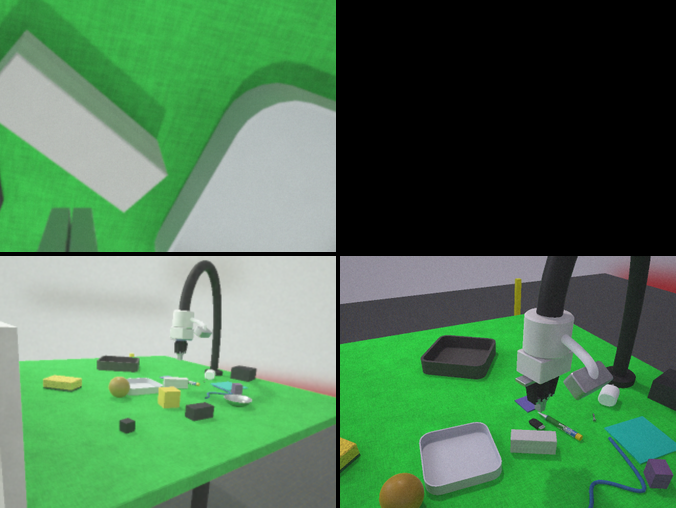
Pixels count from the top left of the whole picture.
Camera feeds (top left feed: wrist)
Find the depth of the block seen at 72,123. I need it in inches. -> Estimated at 7.2 in.
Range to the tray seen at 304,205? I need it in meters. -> Estimated at 0.272 m.
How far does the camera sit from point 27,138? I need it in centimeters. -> Close to 18.3 cm.
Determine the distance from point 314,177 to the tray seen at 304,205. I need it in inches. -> Just about 0.8 in.
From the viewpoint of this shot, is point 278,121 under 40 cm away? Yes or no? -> Yes
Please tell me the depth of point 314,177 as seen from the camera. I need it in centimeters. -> 26.3 cm, roughly.
